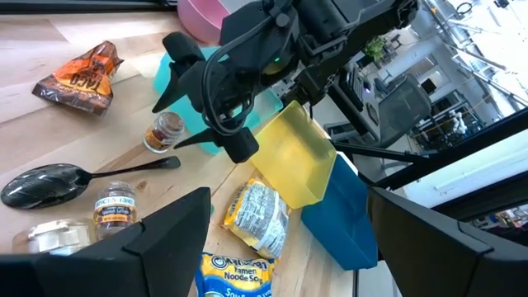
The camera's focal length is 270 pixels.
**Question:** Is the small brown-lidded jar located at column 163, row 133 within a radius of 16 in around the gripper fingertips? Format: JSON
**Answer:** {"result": true}

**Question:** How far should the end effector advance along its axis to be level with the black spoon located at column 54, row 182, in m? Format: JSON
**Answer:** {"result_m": 0.146}

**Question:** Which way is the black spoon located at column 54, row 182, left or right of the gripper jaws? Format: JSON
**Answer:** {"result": "left"}

